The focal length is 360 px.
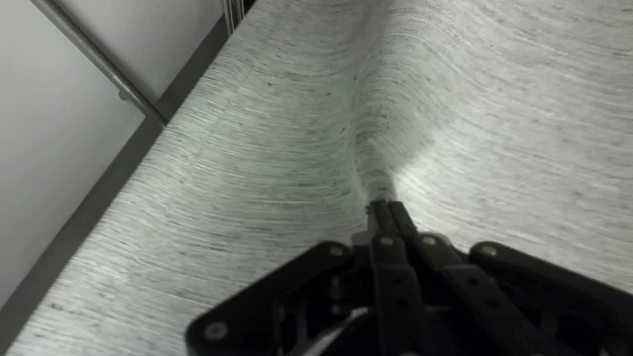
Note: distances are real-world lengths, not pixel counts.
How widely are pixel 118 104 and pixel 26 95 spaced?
0.396 m

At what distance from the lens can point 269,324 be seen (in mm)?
90

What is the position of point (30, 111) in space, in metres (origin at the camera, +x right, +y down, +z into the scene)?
(-0.946, -0.226, 1.193)

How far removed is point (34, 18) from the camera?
109.6cm

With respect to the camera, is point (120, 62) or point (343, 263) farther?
point (120, 62)

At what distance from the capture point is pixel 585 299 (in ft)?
0.317

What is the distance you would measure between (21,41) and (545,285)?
1.442 meters

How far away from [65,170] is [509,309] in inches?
66.39

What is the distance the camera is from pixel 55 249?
4.895ft

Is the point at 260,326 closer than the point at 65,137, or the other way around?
the point at 260,326

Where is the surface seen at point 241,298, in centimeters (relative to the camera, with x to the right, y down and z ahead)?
(-2.1, 3.2, 9.7)

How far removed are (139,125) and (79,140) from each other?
321 millimetres

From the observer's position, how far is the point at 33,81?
1167 mm

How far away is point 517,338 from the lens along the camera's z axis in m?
0.075

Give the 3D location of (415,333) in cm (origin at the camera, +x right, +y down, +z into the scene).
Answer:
(2.0, 3.2, 7.6)

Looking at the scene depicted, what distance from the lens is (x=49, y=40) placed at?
1.167 metres

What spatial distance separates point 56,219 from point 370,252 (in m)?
1.726

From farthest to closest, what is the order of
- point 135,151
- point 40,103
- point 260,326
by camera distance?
point 135,151 → point 40,103 → point 260,326

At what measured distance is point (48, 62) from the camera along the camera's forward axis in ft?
3.902

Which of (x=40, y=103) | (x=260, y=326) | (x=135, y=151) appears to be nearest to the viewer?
(x=260, y=326)

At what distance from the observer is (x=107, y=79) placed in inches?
56.65

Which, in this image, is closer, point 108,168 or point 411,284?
point 411,284
